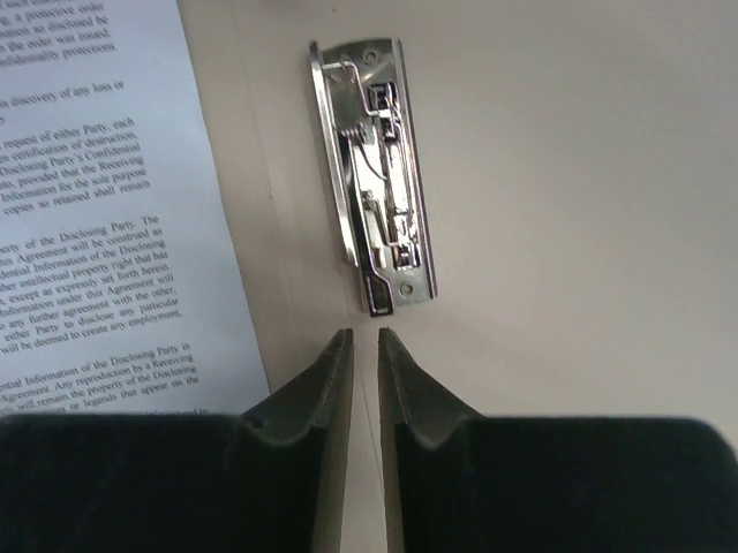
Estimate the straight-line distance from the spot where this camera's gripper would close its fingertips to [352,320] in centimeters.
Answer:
2.5

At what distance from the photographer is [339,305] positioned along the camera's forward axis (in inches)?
6.77

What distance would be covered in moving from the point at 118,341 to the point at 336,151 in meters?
0.105

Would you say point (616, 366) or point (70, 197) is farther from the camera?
point (616, 366)

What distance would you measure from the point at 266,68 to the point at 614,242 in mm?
151

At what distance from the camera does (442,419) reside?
3.02 inches

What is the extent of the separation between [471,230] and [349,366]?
0.072 meters

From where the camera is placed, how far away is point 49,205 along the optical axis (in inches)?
6.13

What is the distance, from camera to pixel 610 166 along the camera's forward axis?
7.15 inches

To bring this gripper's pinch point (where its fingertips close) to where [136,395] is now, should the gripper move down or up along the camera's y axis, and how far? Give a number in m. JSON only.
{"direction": "down", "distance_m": 0.023}

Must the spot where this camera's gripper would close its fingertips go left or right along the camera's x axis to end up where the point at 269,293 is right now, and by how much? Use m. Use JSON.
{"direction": "left", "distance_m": 0.036}

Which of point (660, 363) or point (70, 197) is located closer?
point (70, 197)

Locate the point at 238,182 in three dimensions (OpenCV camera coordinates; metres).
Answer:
(-0.047, -0.035, 0.162)

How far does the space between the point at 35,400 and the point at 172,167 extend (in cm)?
9.8

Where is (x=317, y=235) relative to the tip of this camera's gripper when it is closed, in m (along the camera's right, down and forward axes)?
(-0.018, -0.036, 0.018)

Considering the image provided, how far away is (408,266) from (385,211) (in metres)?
0.023

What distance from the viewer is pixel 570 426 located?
33mm

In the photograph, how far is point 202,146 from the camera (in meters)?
0.159

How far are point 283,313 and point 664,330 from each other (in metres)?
0.161

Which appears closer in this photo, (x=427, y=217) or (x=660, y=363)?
(x=427, y=217)

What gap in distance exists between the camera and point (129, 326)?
0.535ft

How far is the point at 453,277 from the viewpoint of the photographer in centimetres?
17.8

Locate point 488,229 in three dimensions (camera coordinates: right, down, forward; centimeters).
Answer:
(4.7, -2.0, 17.8)

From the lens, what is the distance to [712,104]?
0.184 meters

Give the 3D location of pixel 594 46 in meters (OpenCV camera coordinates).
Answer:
(0.088, -0.092, 0.175)
